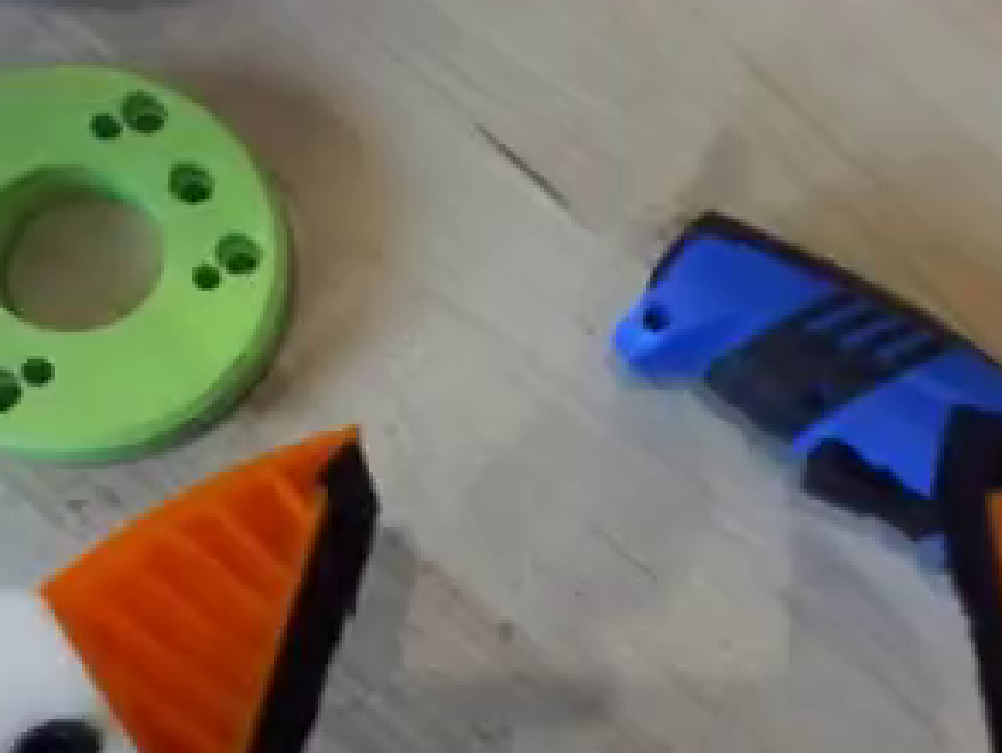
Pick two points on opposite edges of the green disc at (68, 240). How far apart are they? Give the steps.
Real size ≈ 9.1 cm
Endpoints: (68, 66), (68, 456)
Size in pixels = 456 - 66 = 390 px
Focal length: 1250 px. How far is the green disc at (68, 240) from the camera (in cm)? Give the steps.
Depth = focal length * real size / size in pixels = 1250 * 9.1 / 390 = 29.2 cm
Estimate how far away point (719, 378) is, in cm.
29.3
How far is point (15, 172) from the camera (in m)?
0.276
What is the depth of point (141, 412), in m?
0.271
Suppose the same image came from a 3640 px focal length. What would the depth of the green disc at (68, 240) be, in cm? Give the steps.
Depth = focal length * real size / size in pixels = 3640 * 9.1 / 390 = 84.9 cm
